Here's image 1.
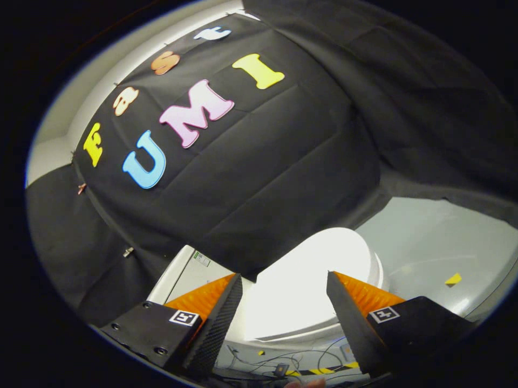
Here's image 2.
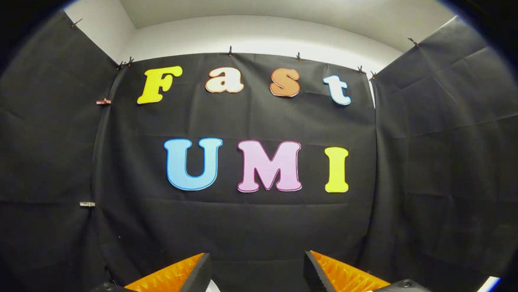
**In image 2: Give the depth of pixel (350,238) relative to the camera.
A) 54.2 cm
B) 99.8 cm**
B

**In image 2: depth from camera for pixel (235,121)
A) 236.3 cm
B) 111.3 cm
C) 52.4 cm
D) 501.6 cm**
B

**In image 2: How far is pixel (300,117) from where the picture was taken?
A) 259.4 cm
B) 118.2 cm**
B

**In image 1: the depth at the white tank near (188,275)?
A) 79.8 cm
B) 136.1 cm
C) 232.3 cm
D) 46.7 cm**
D

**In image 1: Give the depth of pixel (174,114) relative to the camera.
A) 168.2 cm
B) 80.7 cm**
B

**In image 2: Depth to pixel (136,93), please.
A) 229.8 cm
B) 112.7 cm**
B

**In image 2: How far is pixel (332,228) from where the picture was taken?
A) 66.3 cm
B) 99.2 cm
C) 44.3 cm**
B

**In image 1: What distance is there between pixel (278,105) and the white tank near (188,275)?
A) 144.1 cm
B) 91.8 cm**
B

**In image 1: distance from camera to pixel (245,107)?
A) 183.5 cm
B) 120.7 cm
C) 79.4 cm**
C

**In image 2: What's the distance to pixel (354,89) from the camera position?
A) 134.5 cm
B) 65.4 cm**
A

